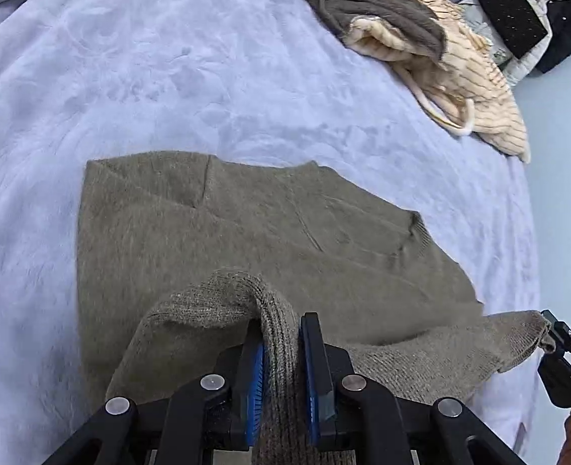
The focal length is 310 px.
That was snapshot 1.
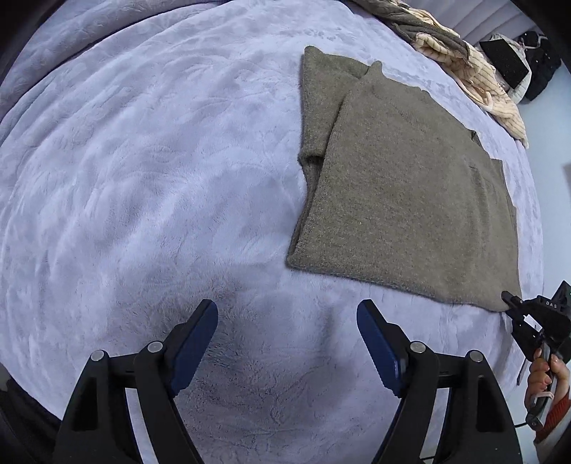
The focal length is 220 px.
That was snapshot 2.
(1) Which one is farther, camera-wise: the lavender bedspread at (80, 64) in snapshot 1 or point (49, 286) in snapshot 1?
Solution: lavender bedspread at (80, 64) in snapshot 1
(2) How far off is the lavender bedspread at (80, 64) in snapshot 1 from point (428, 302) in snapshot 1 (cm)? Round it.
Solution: 42
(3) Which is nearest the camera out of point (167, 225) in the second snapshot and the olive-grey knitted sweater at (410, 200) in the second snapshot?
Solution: point (167, 225) in the second snapshot
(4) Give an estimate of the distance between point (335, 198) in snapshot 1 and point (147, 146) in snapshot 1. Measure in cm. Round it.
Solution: 17
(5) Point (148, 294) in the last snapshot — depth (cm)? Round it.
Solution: 12
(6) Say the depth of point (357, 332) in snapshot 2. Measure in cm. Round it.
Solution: 15
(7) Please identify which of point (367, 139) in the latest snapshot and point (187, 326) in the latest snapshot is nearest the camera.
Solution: point (187, 326) in the latest snapshot
